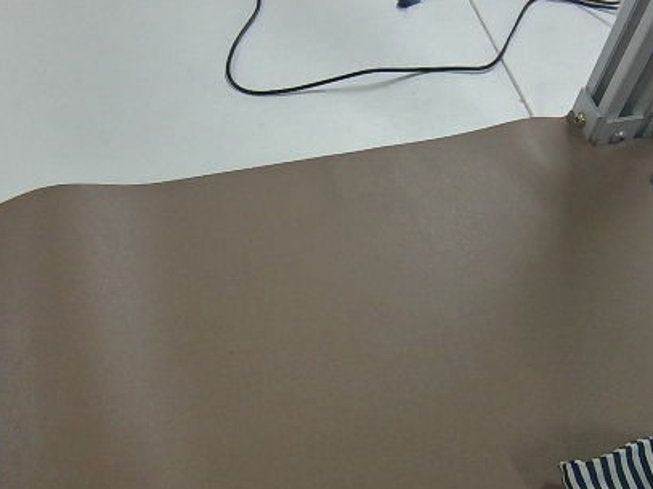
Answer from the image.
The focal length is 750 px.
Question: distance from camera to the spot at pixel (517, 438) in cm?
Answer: 36.2 cm.

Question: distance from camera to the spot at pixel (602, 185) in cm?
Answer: 45.5 cm.

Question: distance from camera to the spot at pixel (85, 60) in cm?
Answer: 64.2 cm.

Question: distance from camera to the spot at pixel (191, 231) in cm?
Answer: 42.4 cm.

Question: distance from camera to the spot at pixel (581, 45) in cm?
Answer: 69.0 cm.

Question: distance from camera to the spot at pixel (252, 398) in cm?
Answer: 37.0 cm.

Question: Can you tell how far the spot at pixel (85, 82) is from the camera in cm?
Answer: 62.8 cm.

